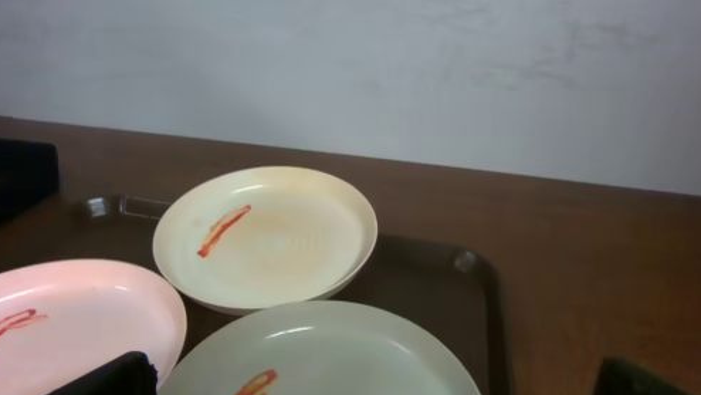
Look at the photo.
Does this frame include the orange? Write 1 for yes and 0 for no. 0
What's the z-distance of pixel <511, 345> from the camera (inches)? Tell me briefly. The camera is separated from pixel <511, 345> by 12.8 in.
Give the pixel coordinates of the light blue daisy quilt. I don't see the light blue daisy quilt anywhere in the frame.
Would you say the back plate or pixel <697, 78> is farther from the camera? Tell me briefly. Between the back plate and pixel <697, 78>, the one lying at greater depth is pixel <697, 78>.
